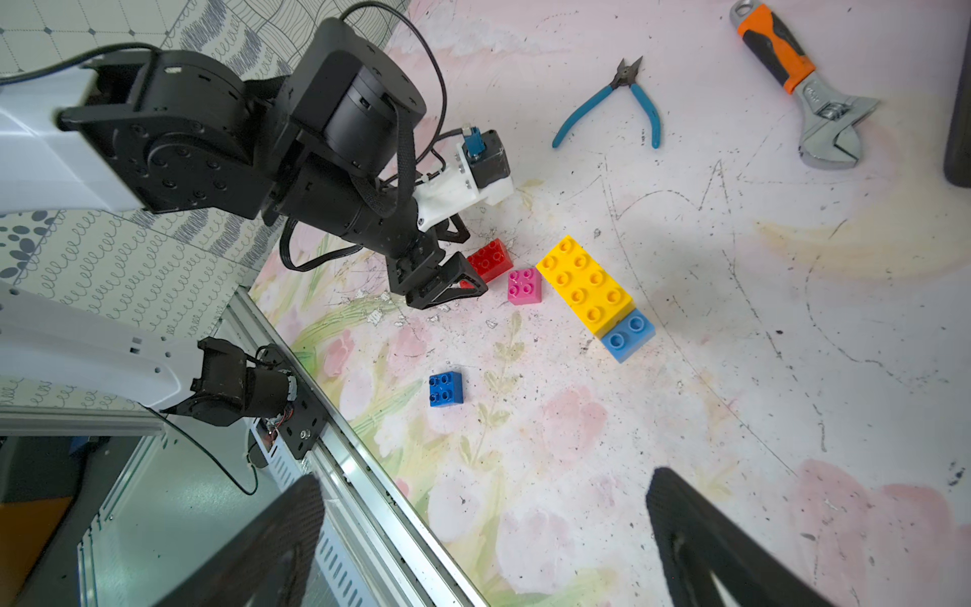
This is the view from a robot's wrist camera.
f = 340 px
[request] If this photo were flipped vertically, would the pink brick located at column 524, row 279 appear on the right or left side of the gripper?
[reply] Right.
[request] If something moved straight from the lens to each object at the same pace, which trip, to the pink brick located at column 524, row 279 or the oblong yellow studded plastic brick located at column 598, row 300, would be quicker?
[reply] The oblong yellow studded plastic brick.
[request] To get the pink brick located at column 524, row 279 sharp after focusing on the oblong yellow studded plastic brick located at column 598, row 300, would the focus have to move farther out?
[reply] Yes.
